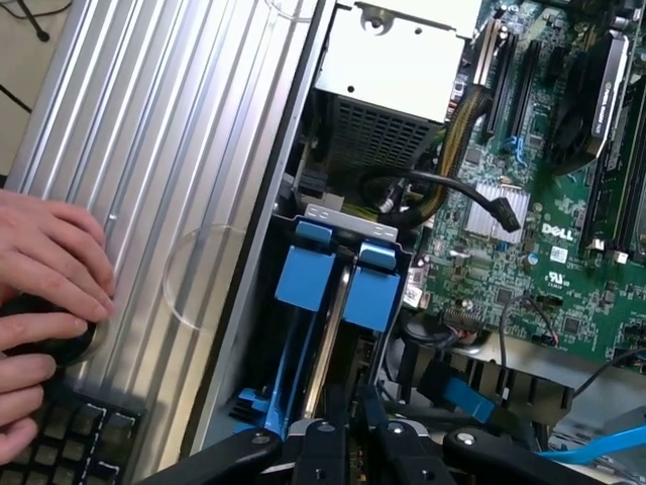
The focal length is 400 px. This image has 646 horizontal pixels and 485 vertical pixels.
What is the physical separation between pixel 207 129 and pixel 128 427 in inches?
10.04

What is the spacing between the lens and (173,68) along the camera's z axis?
0.362 metres

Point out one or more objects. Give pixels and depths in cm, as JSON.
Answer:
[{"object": "perforated grey steel power-supply box", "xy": [389, 96], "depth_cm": 18.2}, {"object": "black keyboard", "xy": [71, 438], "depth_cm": 29.7}]

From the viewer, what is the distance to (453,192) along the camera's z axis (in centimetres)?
32.6

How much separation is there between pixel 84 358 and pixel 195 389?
0.305 feet

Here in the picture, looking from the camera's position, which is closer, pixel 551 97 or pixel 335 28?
pixel 335 28

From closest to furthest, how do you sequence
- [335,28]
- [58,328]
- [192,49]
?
[335,28] → [58,328] → [192,49]

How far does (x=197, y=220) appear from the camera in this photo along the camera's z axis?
0.348 metres

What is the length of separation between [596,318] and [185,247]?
0.346m

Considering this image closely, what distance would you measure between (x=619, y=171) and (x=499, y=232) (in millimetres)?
100

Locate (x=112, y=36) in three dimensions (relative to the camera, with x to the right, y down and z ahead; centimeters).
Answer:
(-19.4, -19.5, 36.4)

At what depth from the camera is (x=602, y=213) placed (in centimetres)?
30.8

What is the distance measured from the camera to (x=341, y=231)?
7.42 inches

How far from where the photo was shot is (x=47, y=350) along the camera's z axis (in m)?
0.297

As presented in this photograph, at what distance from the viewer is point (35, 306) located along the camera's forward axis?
0.291 metres

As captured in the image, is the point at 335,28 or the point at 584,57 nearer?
the point at 335,28

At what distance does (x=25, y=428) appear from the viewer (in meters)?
0.266

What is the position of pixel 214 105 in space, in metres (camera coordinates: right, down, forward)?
(-0.098, -0.128, 0.358)
